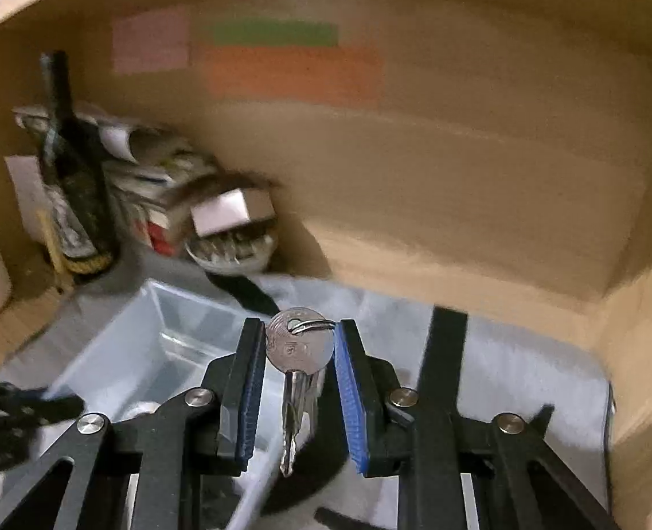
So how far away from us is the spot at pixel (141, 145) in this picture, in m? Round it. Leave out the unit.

0.37

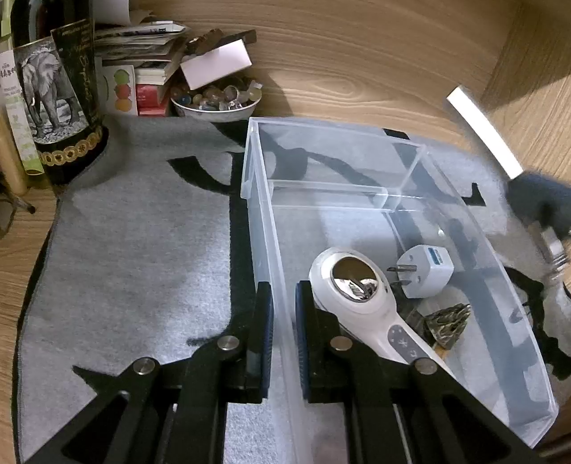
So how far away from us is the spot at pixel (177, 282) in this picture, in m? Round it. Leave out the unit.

0.17

